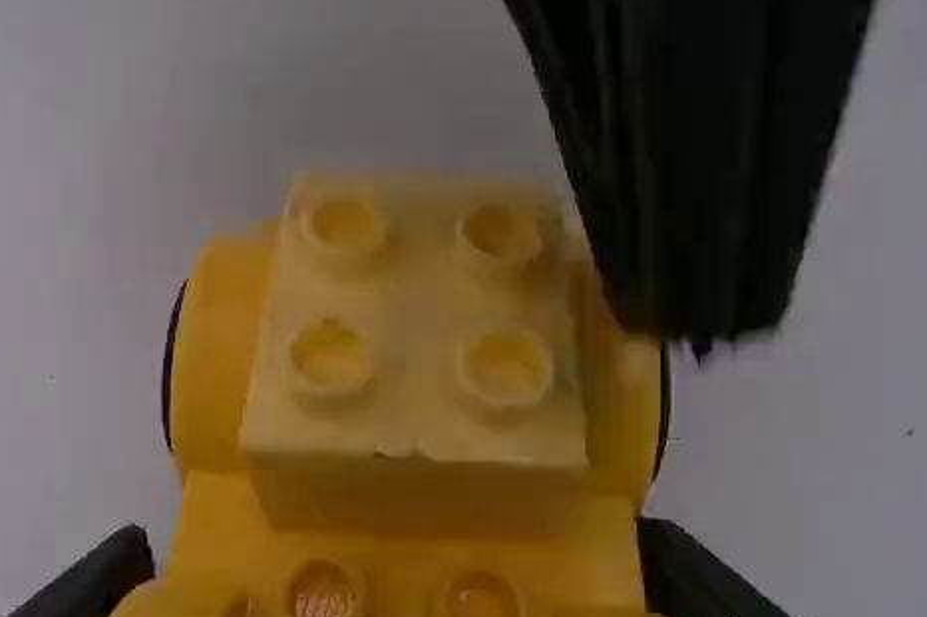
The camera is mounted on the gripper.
gripper aim correction toward the studded yellow car at [402, 548] - 0.001 metres right, 0.014 metres up.
hand lateral shift for the paler yellow four-studded brick at [414, 309] - 0.002 metres right.
